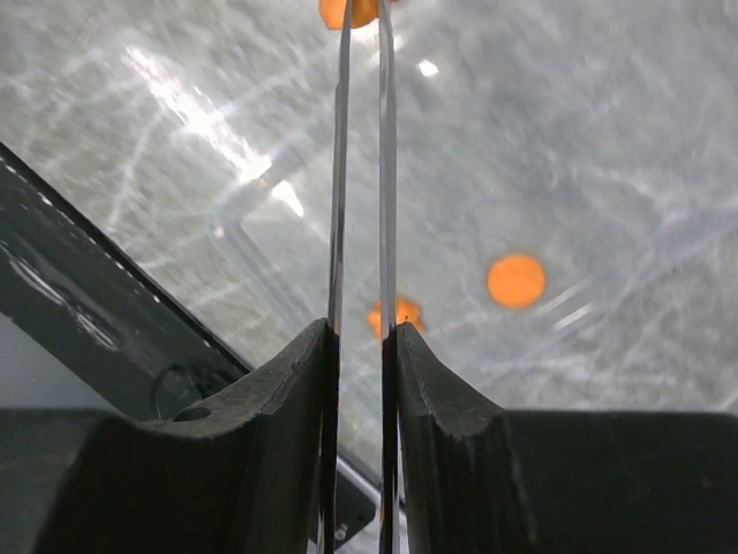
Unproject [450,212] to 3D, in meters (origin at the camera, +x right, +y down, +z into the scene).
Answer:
(0.055, -0.047, 0.346)

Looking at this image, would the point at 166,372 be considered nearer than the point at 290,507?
No

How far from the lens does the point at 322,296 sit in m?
0.37

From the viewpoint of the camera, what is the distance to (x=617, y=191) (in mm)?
330

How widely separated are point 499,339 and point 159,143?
1.029ft

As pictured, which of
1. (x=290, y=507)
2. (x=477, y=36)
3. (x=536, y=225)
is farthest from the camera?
(x=536, y=225)

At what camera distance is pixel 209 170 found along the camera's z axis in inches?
14.11

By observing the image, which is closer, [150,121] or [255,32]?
[255,32]

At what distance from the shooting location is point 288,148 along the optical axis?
34.8cm

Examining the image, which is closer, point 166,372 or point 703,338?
point 703,338

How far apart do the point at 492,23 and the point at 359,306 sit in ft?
0.75

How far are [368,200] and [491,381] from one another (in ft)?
0.59

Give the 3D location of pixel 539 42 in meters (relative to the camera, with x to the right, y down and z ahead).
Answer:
(0.112, -0.161, 0.312)

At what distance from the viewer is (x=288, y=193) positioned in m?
0.36

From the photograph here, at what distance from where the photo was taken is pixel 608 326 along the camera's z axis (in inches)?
13.92

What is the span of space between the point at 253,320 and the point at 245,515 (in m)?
0.33

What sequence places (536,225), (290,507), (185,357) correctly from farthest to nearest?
(185,357), (536,225), (290,507)

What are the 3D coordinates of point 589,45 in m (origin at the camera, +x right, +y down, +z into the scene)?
(0.146, -0.158, 0.309)

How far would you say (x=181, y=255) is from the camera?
14.88 inches

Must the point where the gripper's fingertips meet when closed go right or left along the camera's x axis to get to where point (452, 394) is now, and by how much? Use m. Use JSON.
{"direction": "right", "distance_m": 0.020}

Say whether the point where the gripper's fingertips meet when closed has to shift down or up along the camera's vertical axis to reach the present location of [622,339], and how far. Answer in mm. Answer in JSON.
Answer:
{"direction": "down", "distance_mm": 33}

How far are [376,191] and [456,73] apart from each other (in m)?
0.10

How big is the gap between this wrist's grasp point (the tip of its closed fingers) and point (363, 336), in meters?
0.23

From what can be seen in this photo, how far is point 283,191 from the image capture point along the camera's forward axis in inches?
14.01

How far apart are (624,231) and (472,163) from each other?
0.12 metres

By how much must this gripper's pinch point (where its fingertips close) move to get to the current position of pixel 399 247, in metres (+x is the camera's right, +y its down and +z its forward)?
(0.022, -0.039, 0.207)

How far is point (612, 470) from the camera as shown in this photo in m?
0.03
